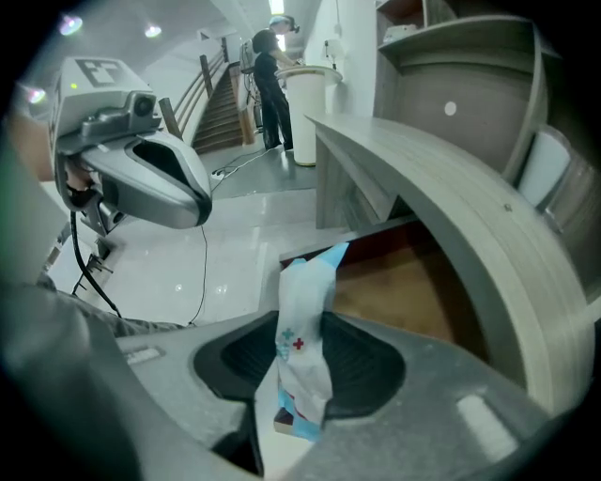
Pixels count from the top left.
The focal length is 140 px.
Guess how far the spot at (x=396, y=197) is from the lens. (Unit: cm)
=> approx. 12.5 cm
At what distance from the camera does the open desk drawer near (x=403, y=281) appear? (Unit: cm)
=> approx. 15.1 cm
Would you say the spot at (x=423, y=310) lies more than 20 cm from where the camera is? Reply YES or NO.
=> NO
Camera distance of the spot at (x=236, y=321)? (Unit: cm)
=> approx. 7.1 cm
